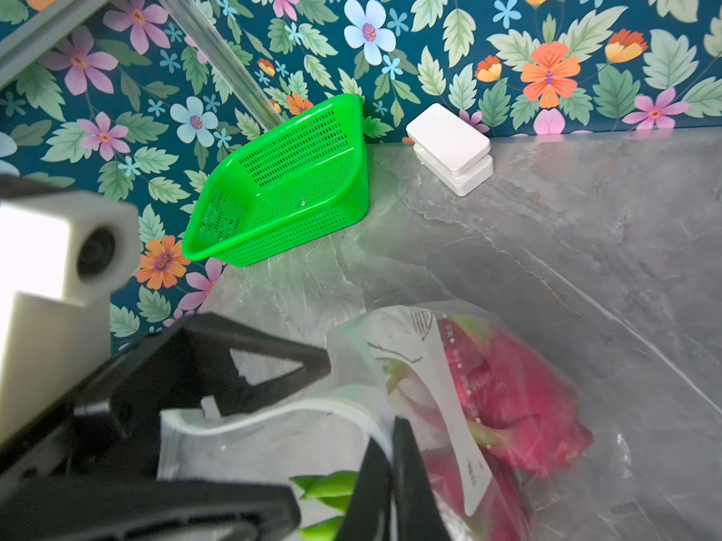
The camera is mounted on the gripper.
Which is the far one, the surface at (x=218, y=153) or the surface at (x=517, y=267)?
the surface at (x=218, y=153)
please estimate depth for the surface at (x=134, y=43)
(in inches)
about 21.5 inches
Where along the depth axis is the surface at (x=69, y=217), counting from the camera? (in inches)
about 3.9 inches
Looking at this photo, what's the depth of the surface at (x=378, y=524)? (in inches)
about 2.5 inches
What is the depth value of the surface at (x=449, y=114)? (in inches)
about 18.1 inches
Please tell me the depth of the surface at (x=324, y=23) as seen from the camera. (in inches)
about 19.0 inches
